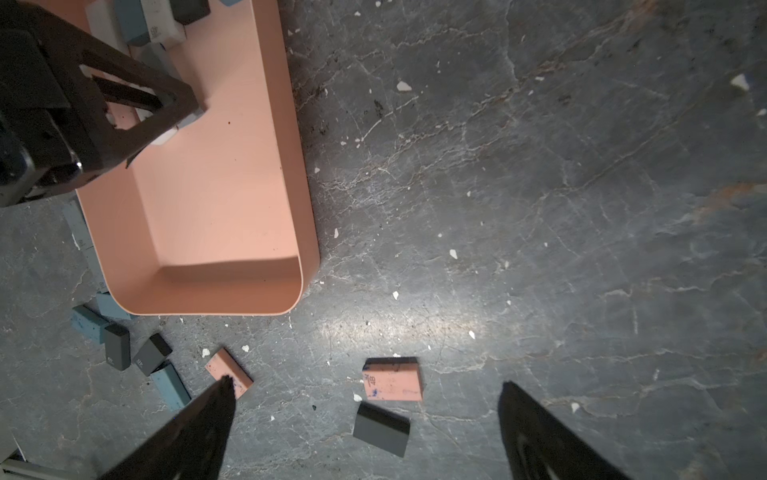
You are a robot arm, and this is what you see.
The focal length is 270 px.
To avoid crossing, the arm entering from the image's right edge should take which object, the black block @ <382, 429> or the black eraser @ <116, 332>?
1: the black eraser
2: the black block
2
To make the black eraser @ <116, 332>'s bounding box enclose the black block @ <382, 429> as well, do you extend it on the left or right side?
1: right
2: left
1
